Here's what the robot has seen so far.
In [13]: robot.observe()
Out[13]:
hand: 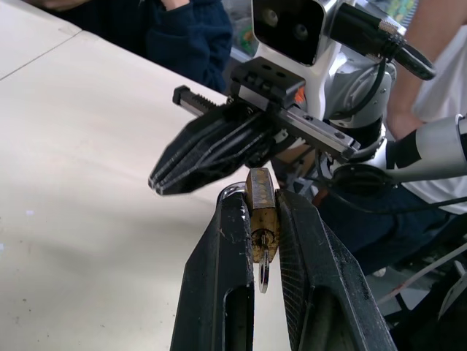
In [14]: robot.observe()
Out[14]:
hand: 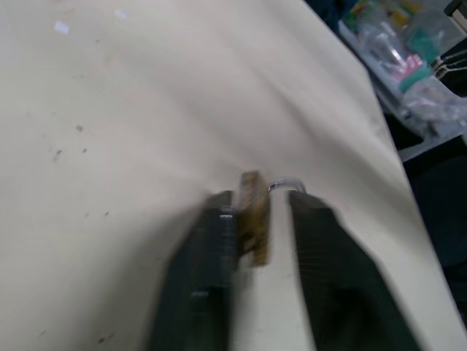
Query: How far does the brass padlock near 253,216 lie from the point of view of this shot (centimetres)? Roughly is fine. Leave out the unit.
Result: 9
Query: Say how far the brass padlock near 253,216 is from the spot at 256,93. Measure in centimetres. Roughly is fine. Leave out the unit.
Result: 11
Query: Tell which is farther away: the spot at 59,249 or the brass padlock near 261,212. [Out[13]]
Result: spot at 59,249
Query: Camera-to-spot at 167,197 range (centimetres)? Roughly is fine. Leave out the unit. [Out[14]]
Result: 10
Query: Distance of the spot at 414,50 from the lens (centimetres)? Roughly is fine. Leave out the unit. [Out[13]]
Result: 13
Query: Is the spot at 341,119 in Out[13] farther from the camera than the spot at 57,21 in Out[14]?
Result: yes
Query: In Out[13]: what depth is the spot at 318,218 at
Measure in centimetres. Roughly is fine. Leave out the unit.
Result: 8
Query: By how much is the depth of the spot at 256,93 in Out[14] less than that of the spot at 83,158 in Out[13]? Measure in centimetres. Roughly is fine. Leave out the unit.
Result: 10
